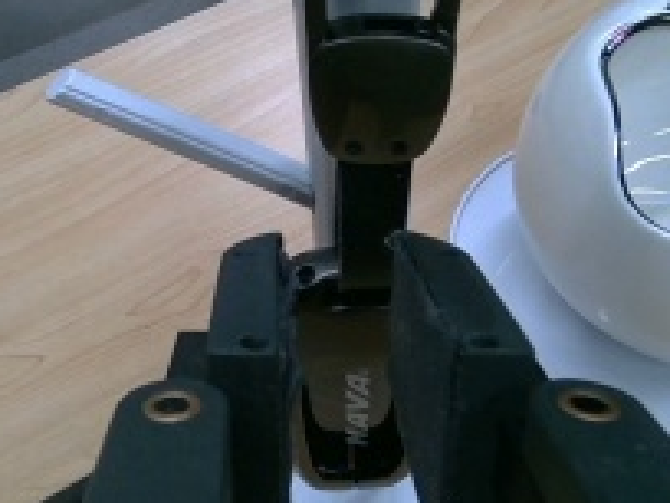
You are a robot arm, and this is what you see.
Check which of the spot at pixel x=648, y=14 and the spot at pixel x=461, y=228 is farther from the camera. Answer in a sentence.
The spot at pixel x=461, y=228 sits farther back.
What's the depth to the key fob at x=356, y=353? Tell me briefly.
About 14.0cm.
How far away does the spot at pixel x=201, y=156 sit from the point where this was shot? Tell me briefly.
Approximately 13.4cm.
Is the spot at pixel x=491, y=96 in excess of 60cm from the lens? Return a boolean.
false
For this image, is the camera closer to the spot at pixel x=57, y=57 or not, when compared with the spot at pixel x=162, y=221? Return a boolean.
false
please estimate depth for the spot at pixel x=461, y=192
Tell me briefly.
Roughly 33.5cm from the viewpoint.
